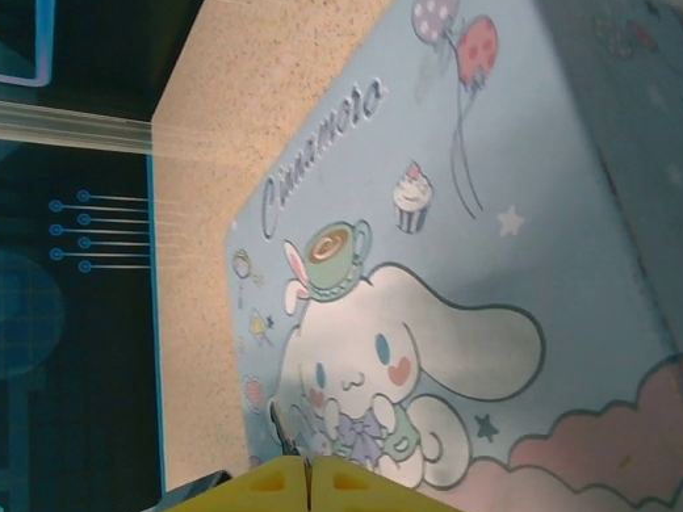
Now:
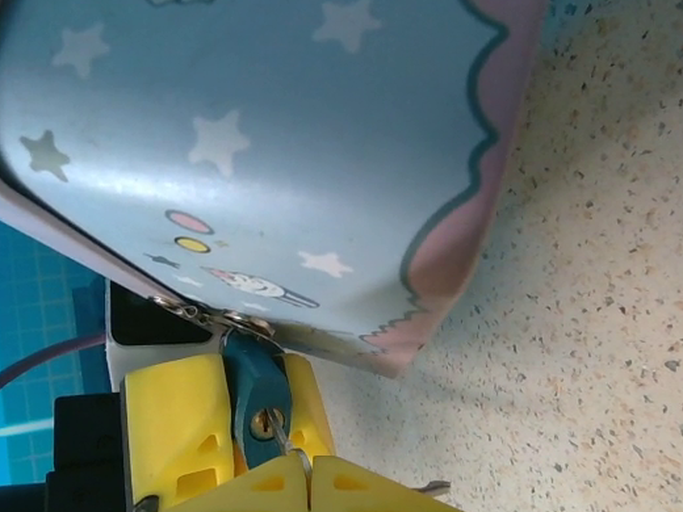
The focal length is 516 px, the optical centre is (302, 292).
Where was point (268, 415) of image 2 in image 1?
moved
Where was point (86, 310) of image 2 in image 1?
out of view
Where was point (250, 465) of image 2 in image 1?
moved
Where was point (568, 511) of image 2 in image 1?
out of view
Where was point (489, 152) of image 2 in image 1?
moved
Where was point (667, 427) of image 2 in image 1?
out of view
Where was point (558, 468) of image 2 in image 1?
out of view
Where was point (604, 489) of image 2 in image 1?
out of view
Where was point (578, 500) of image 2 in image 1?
out of view
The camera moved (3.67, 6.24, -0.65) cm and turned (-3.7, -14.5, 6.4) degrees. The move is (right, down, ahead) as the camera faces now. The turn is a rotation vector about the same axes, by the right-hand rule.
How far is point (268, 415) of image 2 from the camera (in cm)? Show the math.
Match in image 1: it moved, so can't triangulate
Depth: about 11.9 cm
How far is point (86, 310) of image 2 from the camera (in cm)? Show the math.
Match in image 1: out of view, so can't triangulate
Depth: about 77.9 cm
